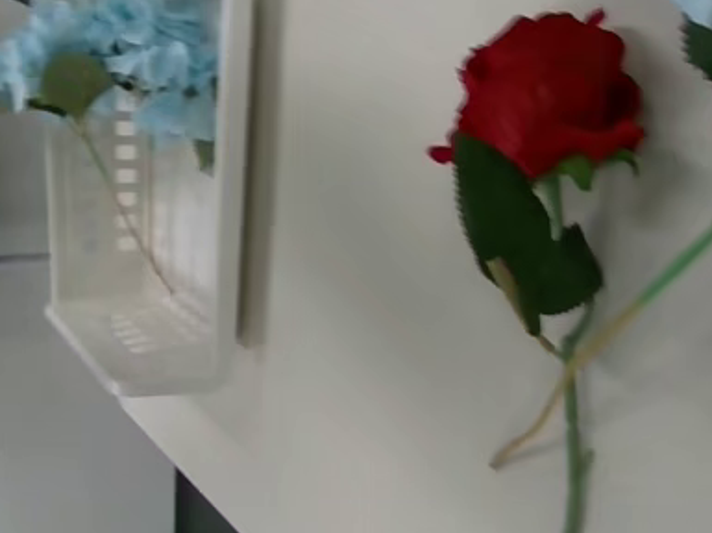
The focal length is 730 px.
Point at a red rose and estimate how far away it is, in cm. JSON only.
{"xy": [539, 95], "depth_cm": 28.6}
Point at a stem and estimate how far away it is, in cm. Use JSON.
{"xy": [620, 321], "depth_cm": 31.1}
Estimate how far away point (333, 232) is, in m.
0.52
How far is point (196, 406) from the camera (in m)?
0.78
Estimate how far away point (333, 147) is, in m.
0.50
